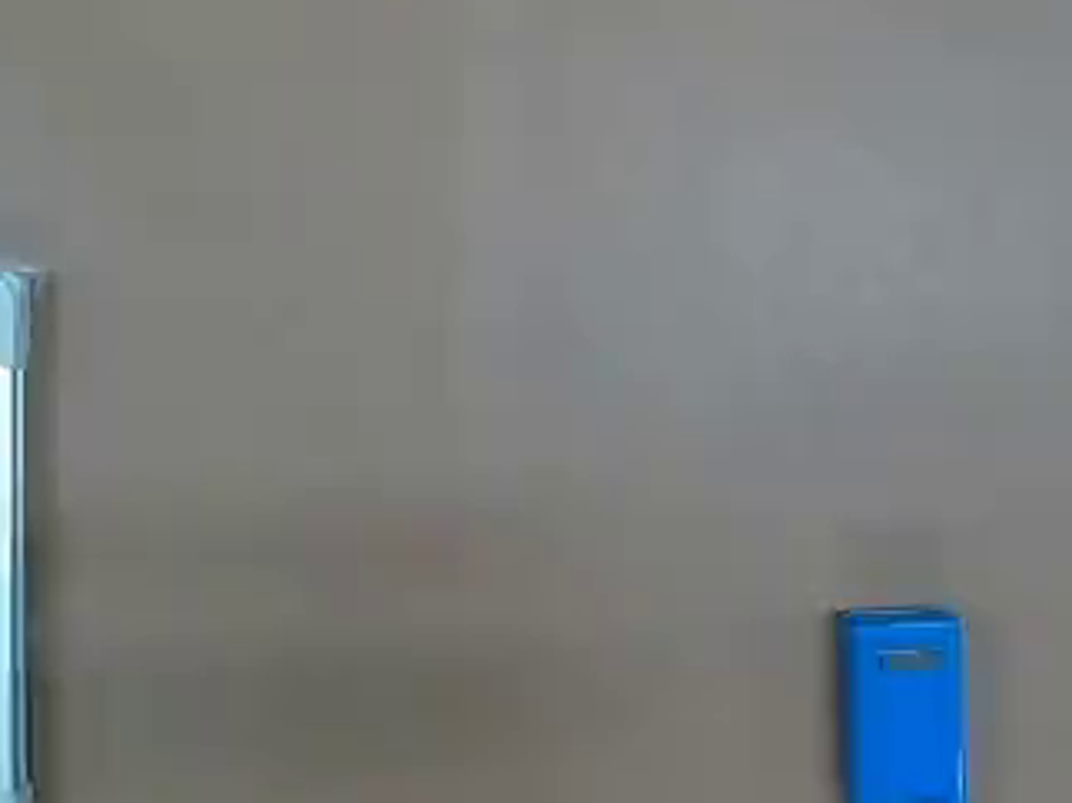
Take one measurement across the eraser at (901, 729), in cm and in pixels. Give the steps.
Real size: about 6.2 cm
Opposite edges: (833, 731), (966, 728)
Size in the image = sqrt((966 - 833)^2 + (731 - 728)^2) = 133 px
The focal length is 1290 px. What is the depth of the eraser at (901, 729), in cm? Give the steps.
Distance from the camera = focal length * real size / size in the image = 1290 * 6.2 / 133 = 60.1 cm
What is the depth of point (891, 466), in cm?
62.6
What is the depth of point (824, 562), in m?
0.63
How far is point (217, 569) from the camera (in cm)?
62.5
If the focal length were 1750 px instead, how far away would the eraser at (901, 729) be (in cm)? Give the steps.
Distance from the camera = focal length * real size / size in the image = 1750 * 6.2 / 133 = 81.6 cm
